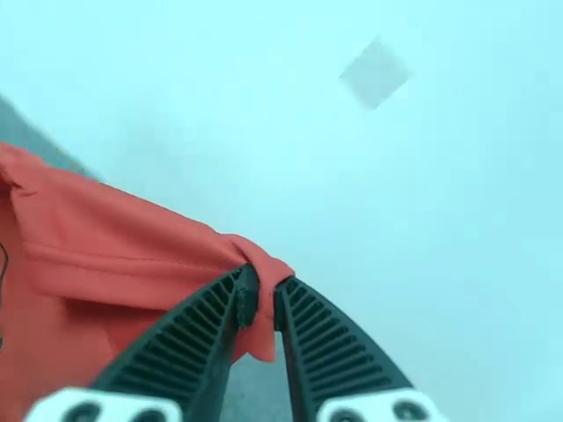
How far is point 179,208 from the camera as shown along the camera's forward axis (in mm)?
596

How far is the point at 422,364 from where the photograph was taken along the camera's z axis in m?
0.61

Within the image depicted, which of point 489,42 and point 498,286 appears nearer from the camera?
point 489,42

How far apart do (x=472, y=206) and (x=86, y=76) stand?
0.54m

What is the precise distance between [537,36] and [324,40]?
236 millimetres

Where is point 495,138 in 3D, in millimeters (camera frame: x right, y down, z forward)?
(248, -88, 483)

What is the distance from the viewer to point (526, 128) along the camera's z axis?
473 mm

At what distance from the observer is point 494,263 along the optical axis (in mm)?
532

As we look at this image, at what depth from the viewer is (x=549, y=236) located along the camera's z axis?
1.664 ft

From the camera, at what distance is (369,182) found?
529mm

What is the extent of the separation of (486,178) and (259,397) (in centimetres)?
40.0

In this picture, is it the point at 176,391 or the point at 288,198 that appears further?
the point at 288,198

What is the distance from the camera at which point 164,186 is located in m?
0.59

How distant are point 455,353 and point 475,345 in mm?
32

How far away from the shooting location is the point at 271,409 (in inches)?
20.18

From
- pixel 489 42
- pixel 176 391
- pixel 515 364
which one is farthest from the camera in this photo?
pixel 515 364

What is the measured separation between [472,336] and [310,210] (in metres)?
0.30

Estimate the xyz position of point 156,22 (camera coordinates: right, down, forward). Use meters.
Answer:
(-0.170, -0.239, 0.503)

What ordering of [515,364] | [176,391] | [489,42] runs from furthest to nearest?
1. [515,364]
2. [489,42]
3. [176,391]

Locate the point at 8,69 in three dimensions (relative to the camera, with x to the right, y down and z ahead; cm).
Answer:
(-39.5, -20.0, 55.3)

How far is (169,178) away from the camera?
58.1 centimetres

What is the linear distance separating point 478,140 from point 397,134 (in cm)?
9.6

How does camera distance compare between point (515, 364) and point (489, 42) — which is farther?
point (515, 364)
